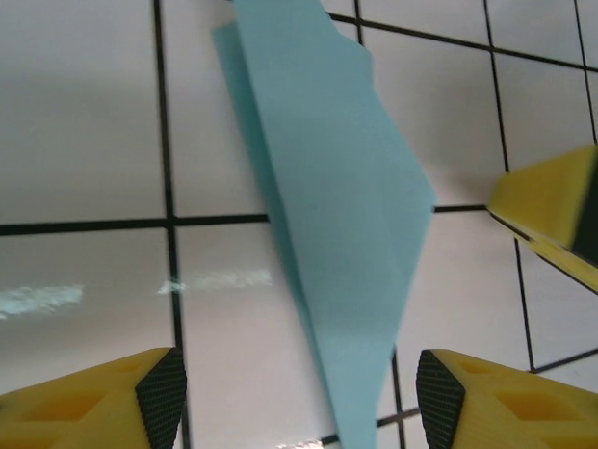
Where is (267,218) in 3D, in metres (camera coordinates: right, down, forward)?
(-0.014, -0.003, 0.166)

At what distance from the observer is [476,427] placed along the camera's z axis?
6.5 centimetres

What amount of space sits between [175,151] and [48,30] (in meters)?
0.061

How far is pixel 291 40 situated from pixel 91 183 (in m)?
0.111

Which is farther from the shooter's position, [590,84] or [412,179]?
[590,84]

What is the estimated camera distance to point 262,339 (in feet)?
0.524

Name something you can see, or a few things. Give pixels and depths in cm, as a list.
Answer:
- plane (337,216): 18.1 cm

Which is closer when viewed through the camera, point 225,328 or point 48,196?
point 48,196

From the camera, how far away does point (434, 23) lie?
0.222m

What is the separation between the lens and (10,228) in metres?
0.127

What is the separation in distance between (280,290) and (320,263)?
23 millimetres

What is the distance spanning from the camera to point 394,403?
0.602 feet

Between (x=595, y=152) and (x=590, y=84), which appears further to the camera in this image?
(x=590, y=84)

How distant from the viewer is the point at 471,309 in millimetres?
211

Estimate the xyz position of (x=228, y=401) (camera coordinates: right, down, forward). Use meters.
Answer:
(-0.028, 0.071, 0.151)

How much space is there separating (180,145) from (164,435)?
10.8 cm

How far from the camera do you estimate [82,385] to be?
0.233 feet

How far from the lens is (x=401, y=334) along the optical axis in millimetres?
189
